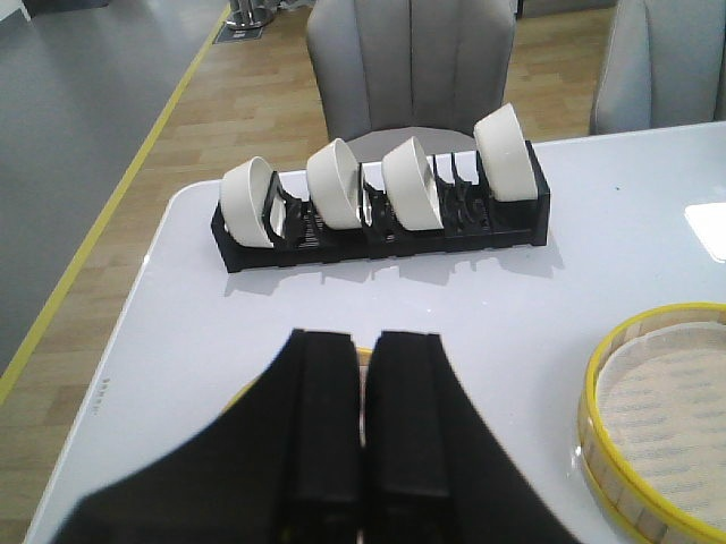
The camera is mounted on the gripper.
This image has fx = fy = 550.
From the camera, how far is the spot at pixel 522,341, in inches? About 22.6 inches.
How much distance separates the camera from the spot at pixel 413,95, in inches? It's 57.5 inches away.
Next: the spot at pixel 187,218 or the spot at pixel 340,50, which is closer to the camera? The spot at pixel 187,218 is nearer.
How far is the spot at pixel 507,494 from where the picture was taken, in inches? About 2.8 inches.
